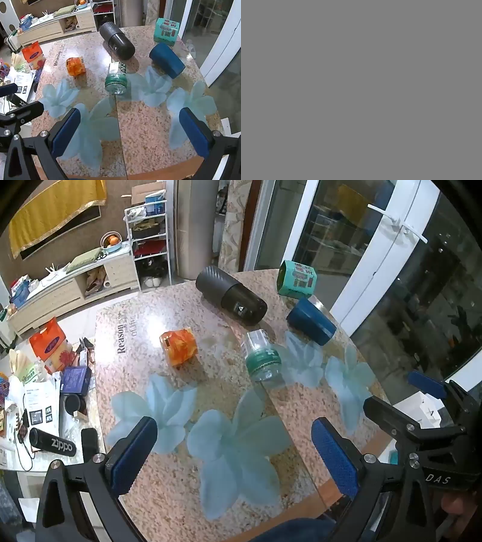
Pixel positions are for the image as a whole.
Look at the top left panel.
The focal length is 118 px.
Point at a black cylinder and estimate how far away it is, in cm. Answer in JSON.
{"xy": [117, 43], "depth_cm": 39.9}
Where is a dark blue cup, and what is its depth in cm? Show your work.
Pixel: (167, 60)
Edges: (153, 47), (180, 74)
Span in pixels = √((180 − 153)² + (74 − 47)²) = 38 px
True span ≈ 12.2 cm
Depth = focal length × true span ÷ span in pixels = 118 × 12.2 ÷ 38 = 37.9 cm
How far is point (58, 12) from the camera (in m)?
1.44
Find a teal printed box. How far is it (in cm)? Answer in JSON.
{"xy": [166, 32], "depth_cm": 41.9}
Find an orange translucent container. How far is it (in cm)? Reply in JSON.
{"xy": [75, 66], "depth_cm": 35.6}
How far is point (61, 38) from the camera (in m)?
1.76
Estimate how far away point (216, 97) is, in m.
1.08
